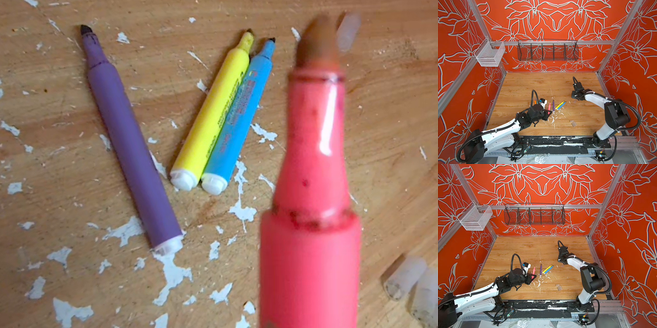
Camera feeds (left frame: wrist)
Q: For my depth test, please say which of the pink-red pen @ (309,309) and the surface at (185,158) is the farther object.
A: The surface at (185,158) is further away.
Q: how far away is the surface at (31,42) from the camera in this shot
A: About 23.5 cm.
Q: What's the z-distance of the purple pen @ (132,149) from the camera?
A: It's about 22.3 cm away.
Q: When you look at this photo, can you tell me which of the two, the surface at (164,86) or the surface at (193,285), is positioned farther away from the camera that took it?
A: The surface at (164,86), by depth.
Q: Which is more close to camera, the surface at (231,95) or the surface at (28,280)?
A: It looks like the surface at (28,280) is nearer.
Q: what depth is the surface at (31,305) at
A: The surface at (31,305) sits about 19.4 cm away.
